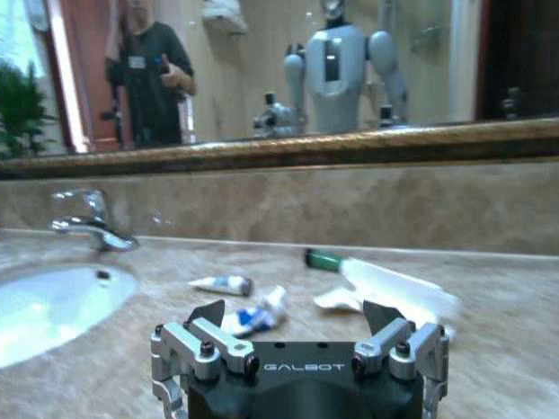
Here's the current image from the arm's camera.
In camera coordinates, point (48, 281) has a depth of 68 centimetres.
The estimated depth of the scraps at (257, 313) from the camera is 40 centimetres.
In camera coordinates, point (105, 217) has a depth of 71 centimetres.
